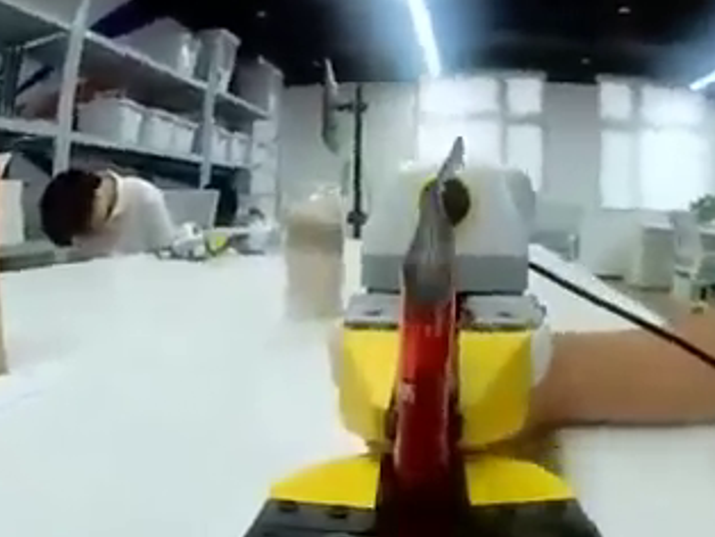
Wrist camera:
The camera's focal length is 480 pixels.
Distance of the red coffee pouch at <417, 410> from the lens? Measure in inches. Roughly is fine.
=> 4 in
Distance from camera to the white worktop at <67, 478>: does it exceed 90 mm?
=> yes
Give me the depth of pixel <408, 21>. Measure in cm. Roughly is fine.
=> 391 cm
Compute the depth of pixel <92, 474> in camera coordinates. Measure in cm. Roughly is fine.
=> 21 cm
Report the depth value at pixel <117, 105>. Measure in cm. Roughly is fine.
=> 244 cm
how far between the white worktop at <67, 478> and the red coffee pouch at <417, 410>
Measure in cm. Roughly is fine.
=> 21 cm
